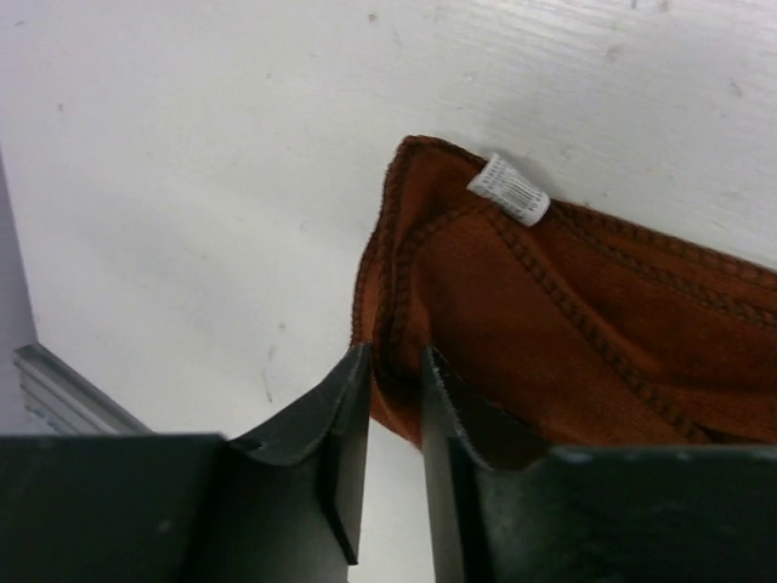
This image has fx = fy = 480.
the rust-brown terry towel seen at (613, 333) lateral displacement from the jaws ... Right: 2.8 in
fingertips to the small white label along approach axis ... 1.7 in
lateral correction for the small white label ... Right: 1.3 in
